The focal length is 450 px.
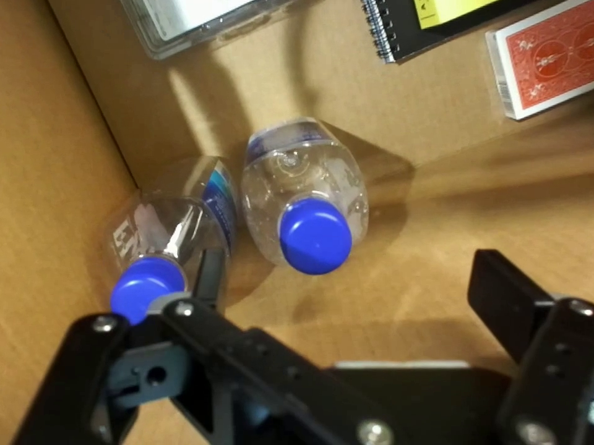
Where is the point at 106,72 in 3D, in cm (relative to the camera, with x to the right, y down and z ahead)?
(-14.3, -11.3, 33.1)

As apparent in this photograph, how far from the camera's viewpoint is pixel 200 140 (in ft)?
1.16

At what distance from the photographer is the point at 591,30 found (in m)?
0.33

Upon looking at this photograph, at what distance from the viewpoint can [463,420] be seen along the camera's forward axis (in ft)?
0.28

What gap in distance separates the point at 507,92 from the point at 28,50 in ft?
1.06

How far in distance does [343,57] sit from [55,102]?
20.0cm

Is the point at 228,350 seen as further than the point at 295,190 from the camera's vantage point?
No

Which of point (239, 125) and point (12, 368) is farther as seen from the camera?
point (239, 125)

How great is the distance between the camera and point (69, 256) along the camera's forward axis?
22.8 centimetres

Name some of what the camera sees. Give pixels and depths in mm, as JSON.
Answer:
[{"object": "side wall", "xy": [41, 161], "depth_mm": 234}, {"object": "outer bottle", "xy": [302, 182], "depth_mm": 222}, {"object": "corner bottle", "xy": [170, 234], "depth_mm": 237}]

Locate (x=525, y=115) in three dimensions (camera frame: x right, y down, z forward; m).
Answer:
(0.166, -0.078, 0.345)

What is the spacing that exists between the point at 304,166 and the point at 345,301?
6.9cm

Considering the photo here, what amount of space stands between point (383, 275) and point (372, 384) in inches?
5.31

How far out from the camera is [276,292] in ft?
0.81

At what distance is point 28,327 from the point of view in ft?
0.59

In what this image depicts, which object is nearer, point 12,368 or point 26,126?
point 12,368

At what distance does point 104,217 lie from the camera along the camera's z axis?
0.28 metres

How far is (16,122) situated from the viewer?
224mm
